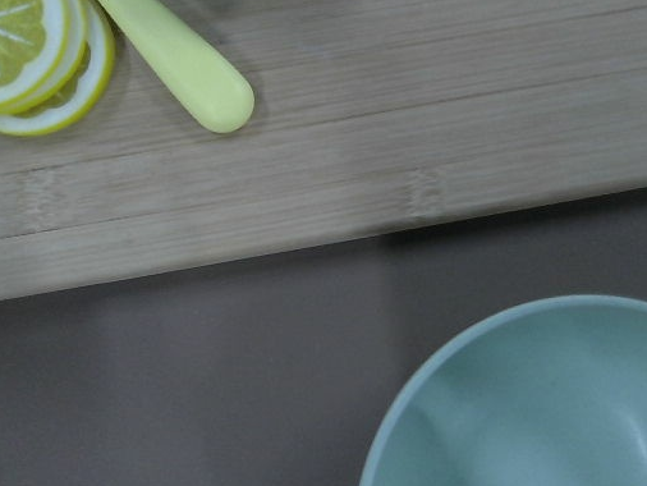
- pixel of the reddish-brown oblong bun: not in view
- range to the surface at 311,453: 21.8 cm
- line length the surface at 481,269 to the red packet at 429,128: not in this picture
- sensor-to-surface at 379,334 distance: 22.2 cm
